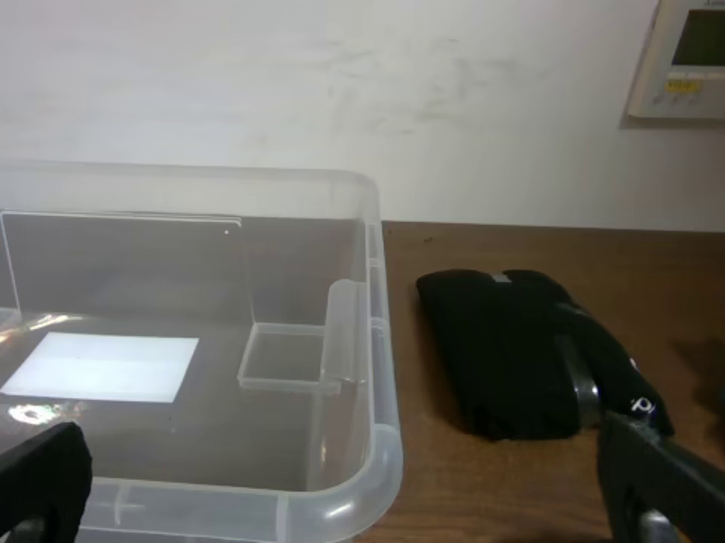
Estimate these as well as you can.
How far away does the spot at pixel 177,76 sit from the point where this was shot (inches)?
21.3 inches
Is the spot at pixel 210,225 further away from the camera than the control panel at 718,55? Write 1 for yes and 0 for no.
0
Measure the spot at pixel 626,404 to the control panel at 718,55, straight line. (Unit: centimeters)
45.7 centimeters
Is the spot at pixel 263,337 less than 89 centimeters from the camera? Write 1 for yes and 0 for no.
1
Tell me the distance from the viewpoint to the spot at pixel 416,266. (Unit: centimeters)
53.4 centimeters
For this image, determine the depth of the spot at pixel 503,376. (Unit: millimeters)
325 millimeters
